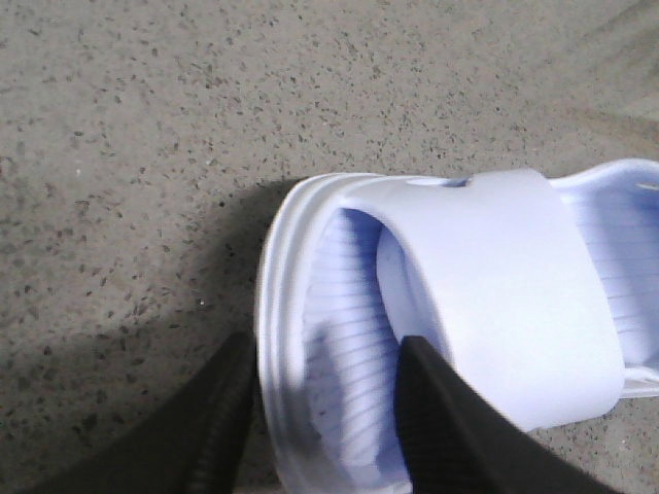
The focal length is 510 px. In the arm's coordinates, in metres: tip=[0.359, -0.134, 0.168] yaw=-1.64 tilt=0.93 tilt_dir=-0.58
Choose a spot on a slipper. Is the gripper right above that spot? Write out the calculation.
Slipper: pixel (525, 273)
Spot straight below the gripper: (308, 374)
Offset right in the image ~ 0.070 m
Offset up in the image ~ 0.037 m
Image right, in the arm's axes = (cos(yaw), sin(yaw)) = (cos(-1.64), sin(-1.64)) = (-0.069, -0.998)
Image up, in the arm's axes = (-sin(yaw), cos(yaw)) = (0.998, -0.069)
Move = offset right * image right + offset up * image up = 0.070 * (-0.069, -0.998) + 0.037 * (0.998, -0.069) = (0.032, -0.072) m
New position = tip + move = (0.359, -0.134) + (0.032, -0.072) = (0.391, -0.206) m
Distance to move = sqrt(0.032**2 + (-0.072)**2) = 0.079 m
Lined up (within 0.02 m)? 0.079 >= 0.02, so no
